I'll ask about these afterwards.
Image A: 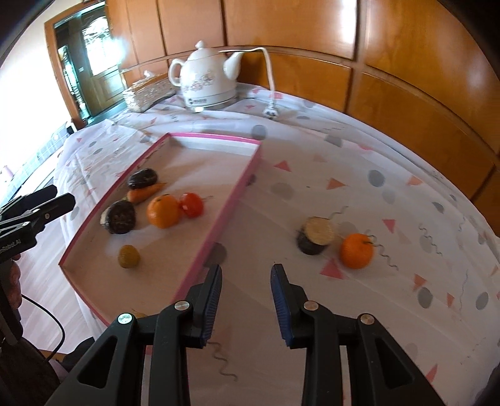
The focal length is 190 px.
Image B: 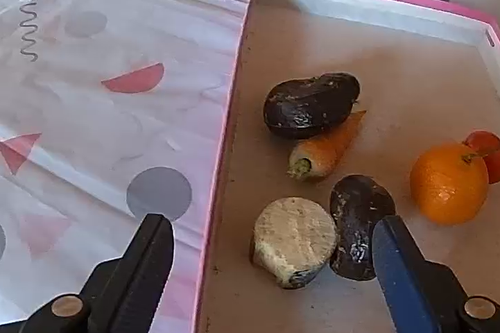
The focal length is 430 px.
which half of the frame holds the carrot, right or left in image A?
left

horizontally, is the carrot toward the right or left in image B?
right

